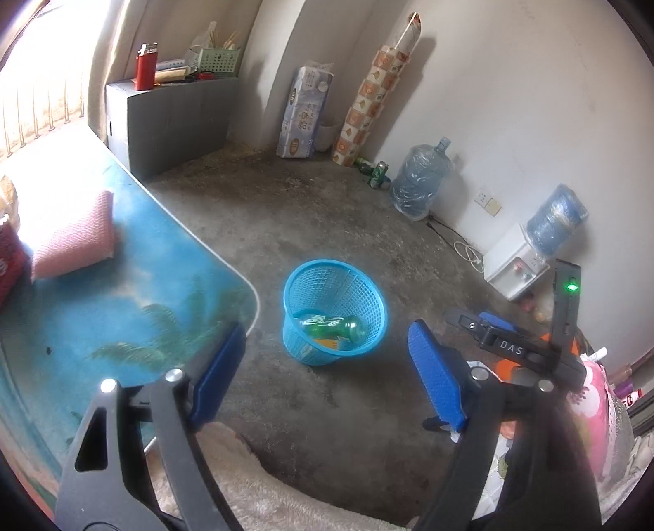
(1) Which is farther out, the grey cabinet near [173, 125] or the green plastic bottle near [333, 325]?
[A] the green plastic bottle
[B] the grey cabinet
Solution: B
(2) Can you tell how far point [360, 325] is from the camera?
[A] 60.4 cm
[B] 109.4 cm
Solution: A
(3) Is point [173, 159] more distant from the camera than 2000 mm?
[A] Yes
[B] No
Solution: B
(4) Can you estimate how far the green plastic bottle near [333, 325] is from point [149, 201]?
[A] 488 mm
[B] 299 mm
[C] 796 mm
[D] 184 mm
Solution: A
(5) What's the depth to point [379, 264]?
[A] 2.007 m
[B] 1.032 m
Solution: B
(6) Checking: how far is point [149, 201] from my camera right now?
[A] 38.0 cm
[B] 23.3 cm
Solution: B
